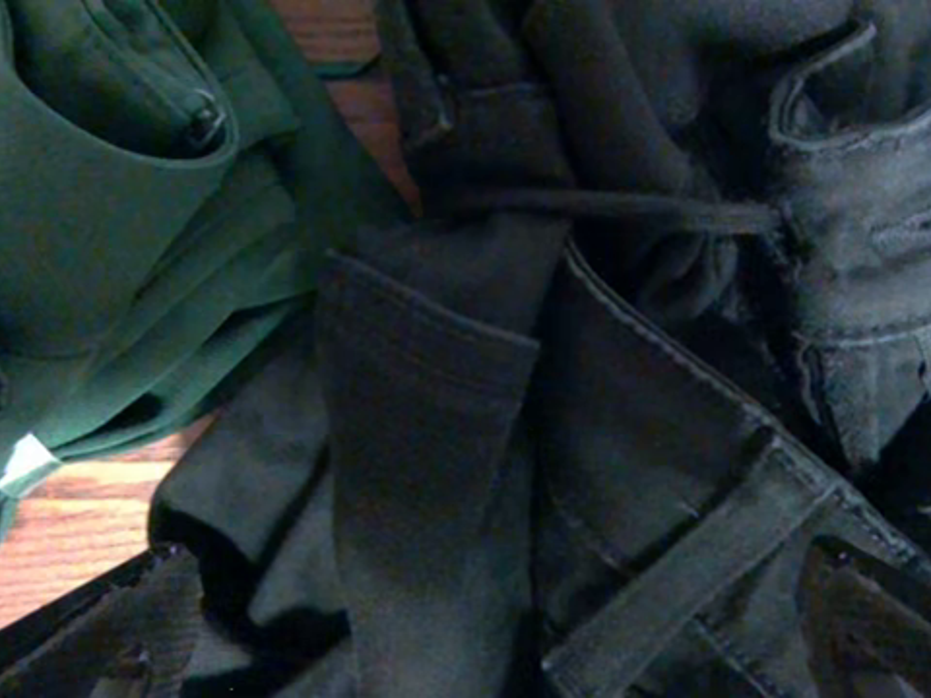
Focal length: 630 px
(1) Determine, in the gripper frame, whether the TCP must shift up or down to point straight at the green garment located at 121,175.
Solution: up
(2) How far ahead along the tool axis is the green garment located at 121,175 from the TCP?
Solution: 1.6 cm
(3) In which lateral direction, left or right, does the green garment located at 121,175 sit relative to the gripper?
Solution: left
